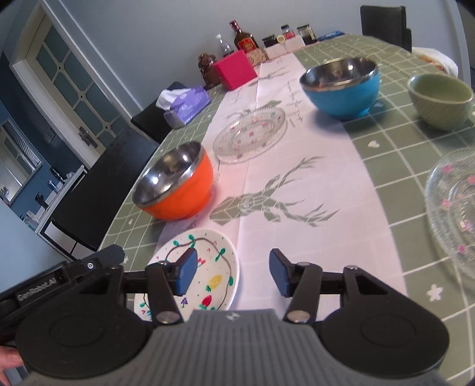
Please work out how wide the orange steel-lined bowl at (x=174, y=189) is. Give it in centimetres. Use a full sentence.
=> The true width of the orange steel-lined bowl at (x=174, y=189) is 10.8 cm.
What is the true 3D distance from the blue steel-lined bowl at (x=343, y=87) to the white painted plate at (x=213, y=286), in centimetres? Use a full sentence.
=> Going straight from the blue steel-lined bowl at (x=343, y=87) to the white painted plate at (x=213, y=286) covers 27.9 cm.
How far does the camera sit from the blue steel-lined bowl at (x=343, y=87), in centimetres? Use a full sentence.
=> The blue steel-lined bowl at (x=343, y=87) sits 22.9 cm from the camera.
